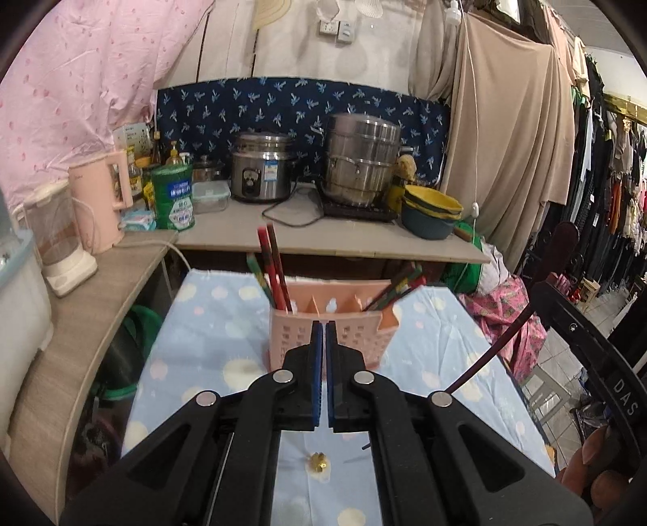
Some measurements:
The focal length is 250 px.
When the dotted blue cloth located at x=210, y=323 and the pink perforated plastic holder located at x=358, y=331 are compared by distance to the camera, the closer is the pink perforated plastic holder.
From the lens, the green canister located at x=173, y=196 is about 58.0 cm away.
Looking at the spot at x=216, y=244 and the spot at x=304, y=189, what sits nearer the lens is the spot at x=216, y=244.
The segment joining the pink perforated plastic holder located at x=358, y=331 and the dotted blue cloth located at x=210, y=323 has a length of 26.8 cm.
